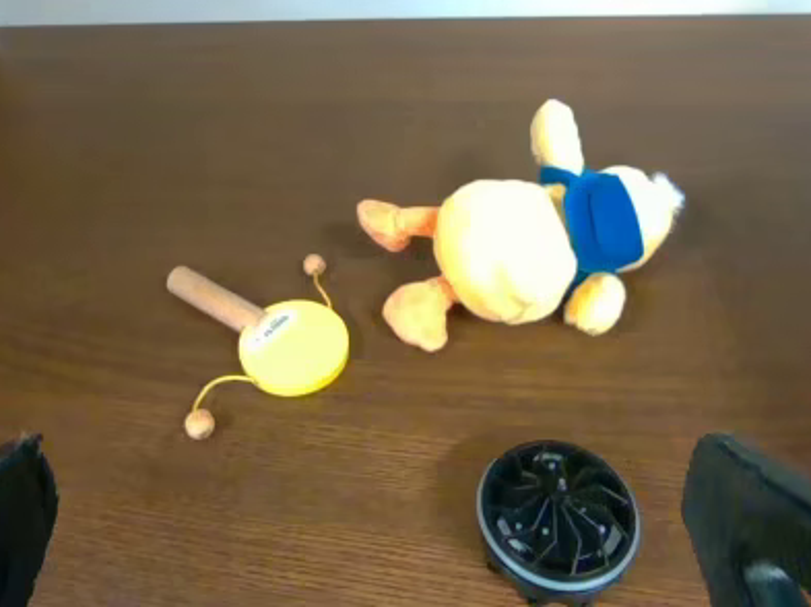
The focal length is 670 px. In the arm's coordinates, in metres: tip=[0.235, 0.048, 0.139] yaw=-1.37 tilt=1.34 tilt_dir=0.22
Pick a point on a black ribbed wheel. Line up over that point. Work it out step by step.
Black ribbed wheel: pixel (558, 506)
Where the gripper would land: below the picture
Error right in the picture ≈ 0.051 m
Error up in the picture ≈ 0.061 m
Picture right, in the arm's axes = (cos(yaw), sin(yaw)) = (cos(-1.37), sin(-1.37)) = (0.199, -0.980)
Picture up, in the arm's axes = (-sin(yaw), cos(yaw)) = (0.980, 0.199)
Move = error right · picture right + error up · picture up = 0.051 · (0.199, -0.980) + 0.061 · (0.980, 0.199) = (0.070, -0.038) m
Goal = tip + move = (0.235, 0.048) + (0.070, -0.038) = (0.305, 0.010) m
Distance to move = √(0.070² + (-0.038)²) = 0.080 m
Lined up before the move (within 0.02 m)? 0.080 ≥ 0.02, so no
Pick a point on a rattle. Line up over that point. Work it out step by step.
Rattle: pixel (296, 331)
Where the gripper would land: below the picture
Error right in the picture ≈ -0.047 m
Error up in the picture ≈ 0.160 m
Picture right, in the arm's axes = (cos(yaw), sin(yaw)) = (cos(-1.37), sin(-1.37)) = (0.199, -0.980)
Picture up, in the arm's axes = (-sin(yaw), cos(yaw)) = (0.980, 0.199)
Move = error right · picture right + error up · picture up = -0.047 · (0.199, -0.980) + 0.160 · (0.980, 0.199) = (0.147, 0.078) m
Goal = tip + move = (0.235, 0.048) + (0.147, 0.078) = (0.382, 0.126) m
Distance to move = √(0.147² + 0.078²) = 0.166 m
Lined up before the move (within 0.02 m)? 0.166 ≥ 0.02, so no
